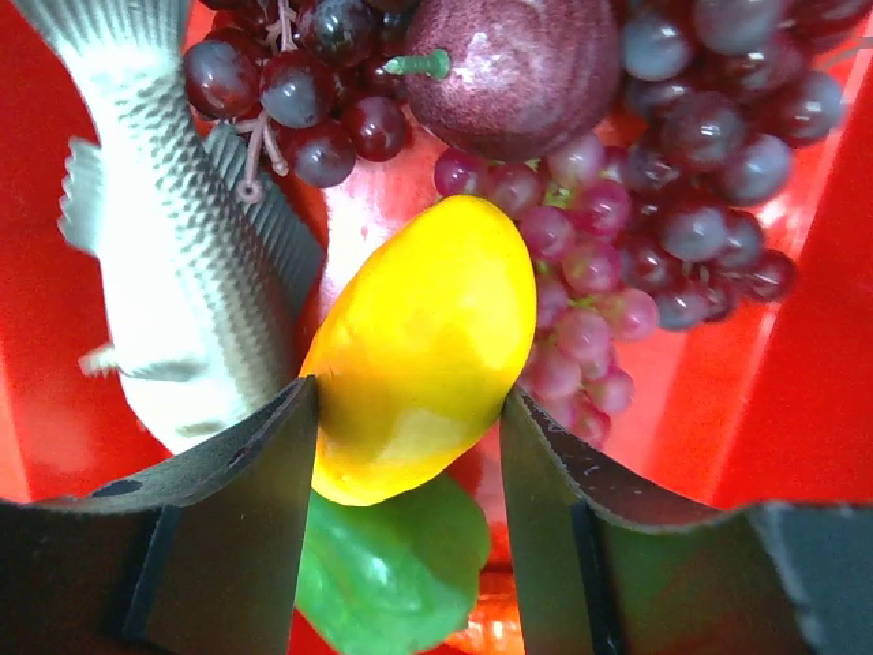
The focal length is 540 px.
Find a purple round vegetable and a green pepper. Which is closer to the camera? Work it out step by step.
Purple round vegetable: at (525, 68), depth ≈ 12.2 cm
Green pepper: at (396, 573), depth ≈ 18.2 cm
Compare the depths: 12.2 < 18.2
Answer: purple round vegetable
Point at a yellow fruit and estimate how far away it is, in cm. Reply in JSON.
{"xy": [423, 341], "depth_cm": 12.1}
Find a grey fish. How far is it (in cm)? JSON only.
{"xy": [178, 273], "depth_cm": 14.3}
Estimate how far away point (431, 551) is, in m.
0.189
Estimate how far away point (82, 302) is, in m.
0.177
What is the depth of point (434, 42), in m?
0.125
